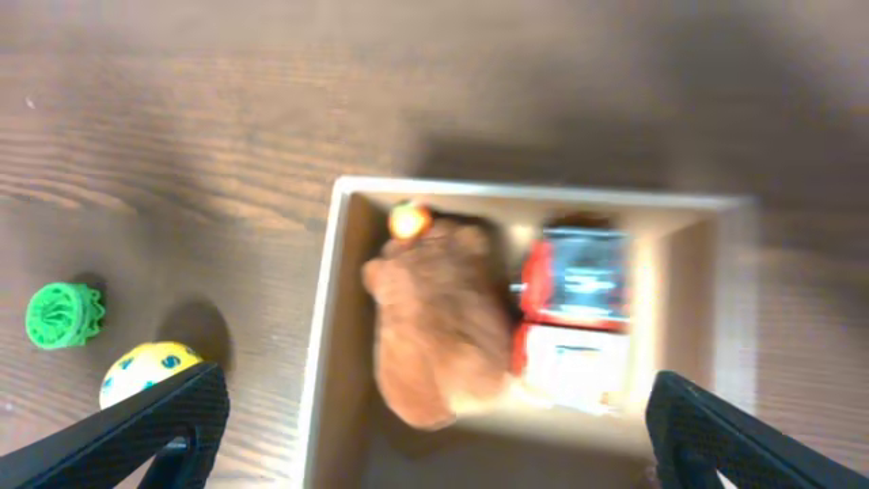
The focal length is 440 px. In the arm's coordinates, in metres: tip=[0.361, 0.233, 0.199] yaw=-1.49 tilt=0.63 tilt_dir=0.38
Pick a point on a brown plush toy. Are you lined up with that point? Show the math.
Brown plush toy: at (441, 347)
Going straight down, the gripper lands at: (488, 353)
Offset right in the image ~ -0.023 m
Offset up in the image ~ 0.004 m
Image right, in the arm's axes = (cos(yaw), sin(yaw)) = (cos(-1.49), sin(-1.49)) = (0.081, -0.997)
Image up, in the arm's axes = (-sin(yaw), cos(yaw)) = (0.997, 0.081)
Move = offset right * image right + offset up * image up = -0.023 * (0.081, -0.997) + 0.004 * (0.997, 0.081) = (0.002, 0.023) m
New position = tip + move = (0.361, 0.233) + (0.002, 0.023) = (0.363, 0.256) m
Length of the move = sqrt(0.002**2 + 0.023**2) = 0.023 m
Lined up (within 0.02 m)? 0.023 >= 0.02, so no
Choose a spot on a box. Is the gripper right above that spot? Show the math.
Box: at (520, 447)
Going straight down, the gripper lands at: (488, 353)
Offset right in the image ~ 0.013 m
Offset up in the image ~ -0.065 m
Image right, in the arm's axes = (cos(yaw), sin(yaw)) = (cos(-1.49), sin(-1.49)) = (0.081, -0.997)
Image up, in the arm's axes = (-sin(yaw), cos(yaw)) = (0.997, 0.081)
Move = offset right * image right + offset up * image up = 0.013 * (0.081, -0.997) + (-0.065) * (0.997, 0.081) = (-0.064, -0.018) m
New position = tip + move = (0.361, 0.233) + (-0.064, -0.018) = (0.297, 0.215) m
Length of the move = sqrt((-0.064)**2 + (-0.018)**2) = 0.066 m
Lined up (within 0.02 m)? 0.066 >= 0.02, so no
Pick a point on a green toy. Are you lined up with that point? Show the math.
Green toy: at (64, 307)
Going straight down, the gripper lands at: (488, 353)
Offset right in the image ~ -0.336 m
Offset up in the image ~ 0.024 m
Image right, in the arm's axes = (cos(yaw), sin(yaw)) = (cos(-1.49), sin(-1.49)) = (0.081, -0.997)
Image up, in the arm's axes = (-sin(yaw), cos(yaw)) = (0.997, 0.081)
Move = offset right * image right + offset up * image up = -0.336 * (0.081, -0.997) + 0.024 * (0.997, 0.081) = (-0.003, 0.337) m
New position = tip + move = (0.361, 0.233) + (-0.003, 0.337) = (0.358, 0.570) m
Length of the move = sqrt((-0.003)**2 + 0.337**2) = 0.337 m
Lined up (within 0.02 m)? 0.337 >= 0.02, so no
